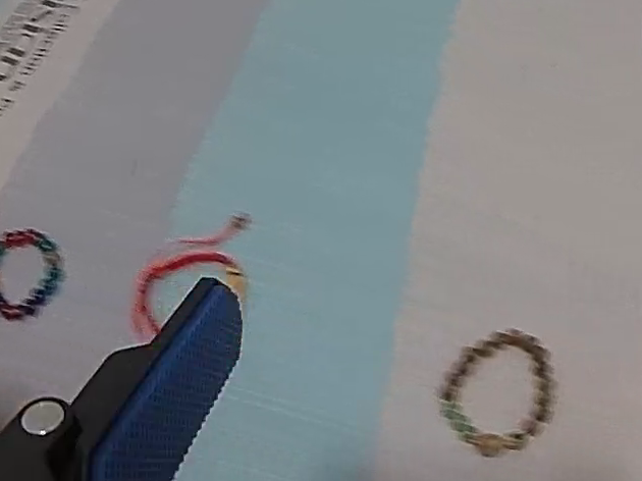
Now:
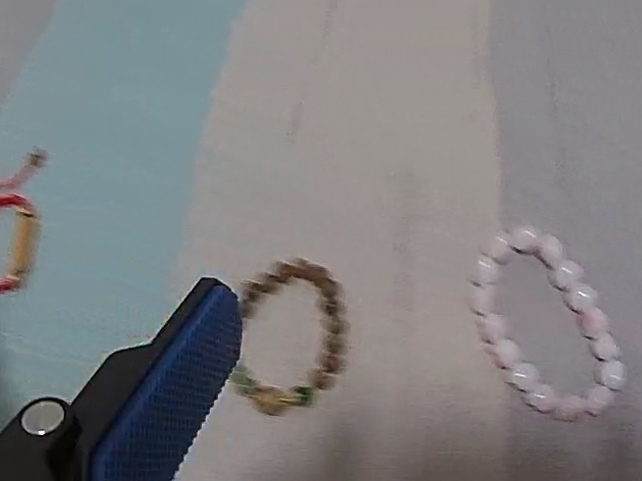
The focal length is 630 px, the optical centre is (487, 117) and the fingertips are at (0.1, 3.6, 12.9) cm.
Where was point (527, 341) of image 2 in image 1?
out of view
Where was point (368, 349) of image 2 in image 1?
[568, 402]
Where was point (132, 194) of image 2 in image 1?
[348, 264]
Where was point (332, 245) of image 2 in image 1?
[537, 317]
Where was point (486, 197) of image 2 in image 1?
out of view
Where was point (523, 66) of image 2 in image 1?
out of view
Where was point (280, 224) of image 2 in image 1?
[490, 299]
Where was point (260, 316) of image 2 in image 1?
[478, 375]
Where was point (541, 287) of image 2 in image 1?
out of view
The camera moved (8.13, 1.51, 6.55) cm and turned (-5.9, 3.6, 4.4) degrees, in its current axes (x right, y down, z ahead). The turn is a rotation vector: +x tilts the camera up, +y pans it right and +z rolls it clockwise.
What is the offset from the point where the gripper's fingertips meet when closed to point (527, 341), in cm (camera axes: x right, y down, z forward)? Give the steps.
Match in image 1: out of view, so can't triangulate
Depth by eye ≈ 24.7 cm
Right of the camera ≈ 1.7 cm
Down from the camera ≈ 9.2 cm
From the fingertips = (right, down, depth) - fingertips = (1.7, 9.2, 24.7) - (0.1, 3.6, 12.9) = (1.6, 5.6, 11.8) cm
Between the fingers? no
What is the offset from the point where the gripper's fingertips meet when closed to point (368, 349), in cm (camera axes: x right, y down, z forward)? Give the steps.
Match in image 1: (568, 402)
Lens distortion: too large to triangulate
Depth by eye ≈ 24.3 cm
Right of the camera ≈ -4.9 cm
Down from the camera ≈ 9.5 cm
From the fingertips = (right, down, depth) - fingertips = (-4.9, 9.5, 24.3) - (0.1, 3.6, 12.9) = (-5.0, 5.9, 11.4) cm
Between the fingers? no
